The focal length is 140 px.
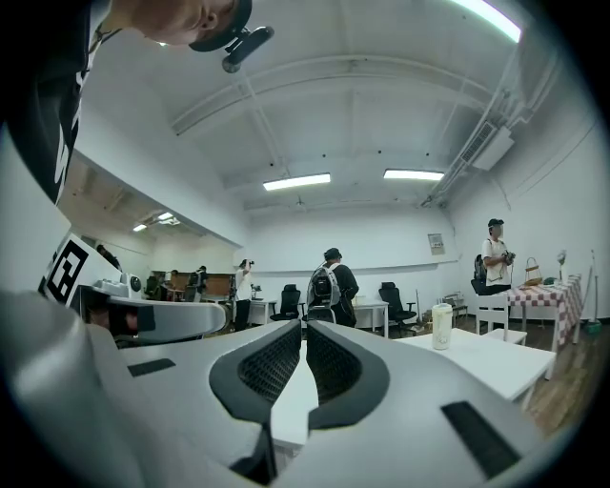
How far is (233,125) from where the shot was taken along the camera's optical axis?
1676 mm

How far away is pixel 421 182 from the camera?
2.63 m

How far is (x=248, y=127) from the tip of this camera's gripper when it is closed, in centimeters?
268.0

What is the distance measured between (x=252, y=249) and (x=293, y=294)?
1575mm

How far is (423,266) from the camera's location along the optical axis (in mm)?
2779

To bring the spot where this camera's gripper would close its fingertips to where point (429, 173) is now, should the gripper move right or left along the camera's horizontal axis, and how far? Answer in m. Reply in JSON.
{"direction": "right", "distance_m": 2.060}

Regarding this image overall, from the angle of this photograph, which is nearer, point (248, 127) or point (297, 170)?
point (248, 127)

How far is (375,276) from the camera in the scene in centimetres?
297.0

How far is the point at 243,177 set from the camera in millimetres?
2748

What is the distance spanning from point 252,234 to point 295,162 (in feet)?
7.08

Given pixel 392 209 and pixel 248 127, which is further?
pixel 392 209

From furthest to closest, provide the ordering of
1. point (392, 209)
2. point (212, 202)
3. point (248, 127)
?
point (392, 209) → point (212, 202) → point (248, 127)

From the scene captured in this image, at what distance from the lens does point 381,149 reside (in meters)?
2.08

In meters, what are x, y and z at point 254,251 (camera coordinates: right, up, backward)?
(-1.319, -0.089, -3.550)

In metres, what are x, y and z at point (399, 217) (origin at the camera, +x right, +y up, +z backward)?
(2.285, 0.734, -3.118)

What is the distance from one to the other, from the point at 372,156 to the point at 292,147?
1.46 metres

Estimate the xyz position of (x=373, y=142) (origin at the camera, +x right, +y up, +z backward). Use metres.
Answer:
(1.130, 1.787, -1.985)

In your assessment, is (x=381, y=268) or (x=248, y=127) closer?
(x=248, y=127)

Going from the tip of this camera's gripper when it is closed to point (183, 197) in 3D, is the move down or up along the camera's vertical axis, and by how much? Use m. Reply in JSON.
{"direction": "up", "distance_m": 0.855}

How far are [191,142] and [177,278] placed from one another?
4273 millimetres

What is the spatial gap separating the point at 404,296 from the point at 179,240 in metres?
7.12

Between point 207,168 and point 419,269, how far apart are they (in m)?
5.00

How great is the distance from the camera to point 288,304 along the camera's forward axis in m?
3.04

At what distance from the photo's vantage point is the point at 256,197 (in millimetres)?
3351

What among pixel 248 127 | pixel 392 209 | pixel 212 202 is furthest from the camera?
pixel 392 209

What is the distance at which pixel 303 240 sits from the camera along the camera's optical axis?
341.0cm

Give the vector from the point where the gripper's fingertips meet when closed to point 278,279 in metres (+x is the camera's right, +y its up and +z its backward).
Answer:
(-0.654, -0.713, -3.238)
